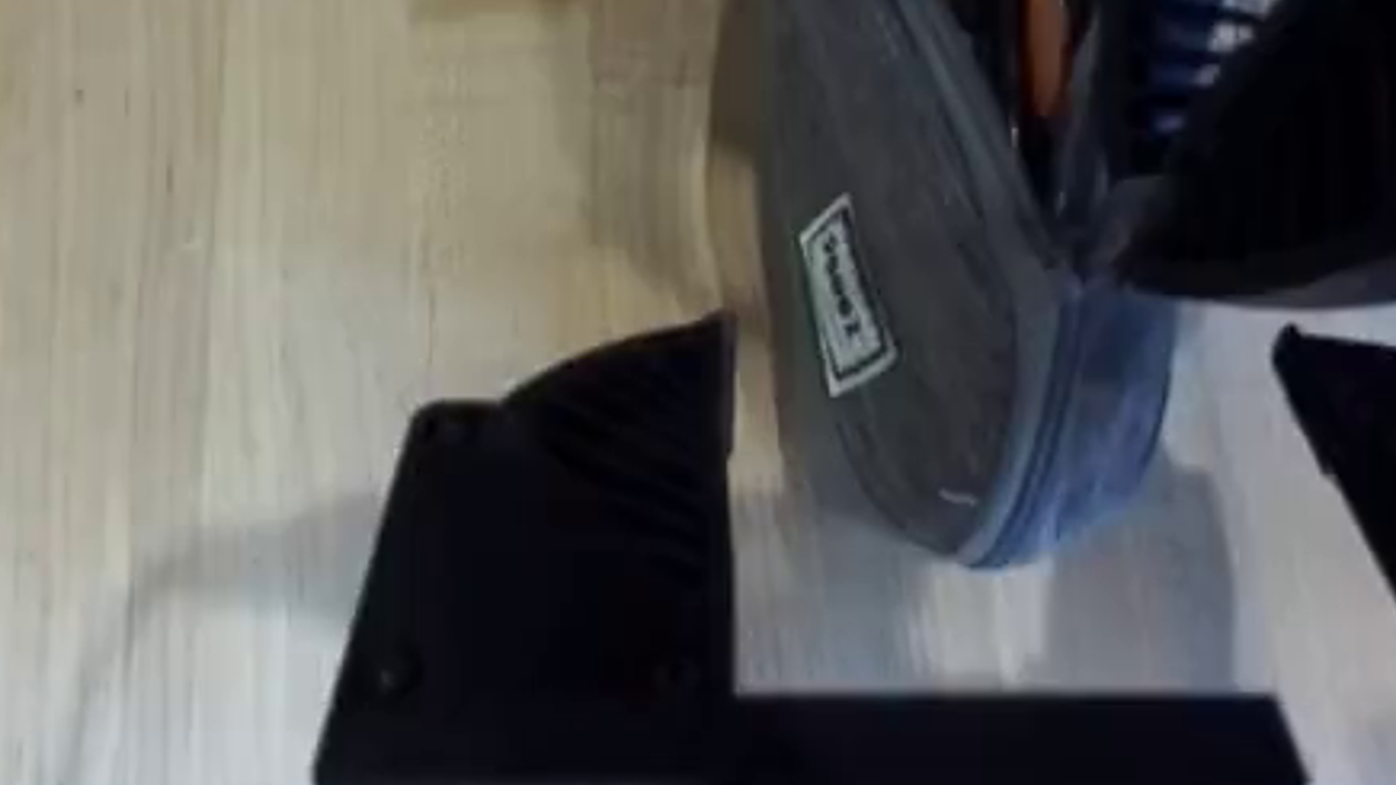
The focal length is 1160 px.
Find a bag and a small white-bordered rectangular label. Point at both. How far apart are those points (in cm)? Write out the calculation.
Bag: pixel (914, 216), depth ≈ 22.7 cm
Small white-bordered rectangular label: pixel (837, 296), depth ≈ 24.4 cm
Gap across the image ≈ 2.1 cm
Depth gap = 24.4 - 22.7 = 1.7 cm
Distance = sqrt(gap across the image^2 + depth gap^2) = sqrt(2.1^2 + 1.7^2) = 2.7 cm
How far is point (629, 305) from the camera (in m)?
0.293
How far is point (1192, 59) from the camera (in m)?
0.177
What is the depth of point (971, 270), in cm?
21.0
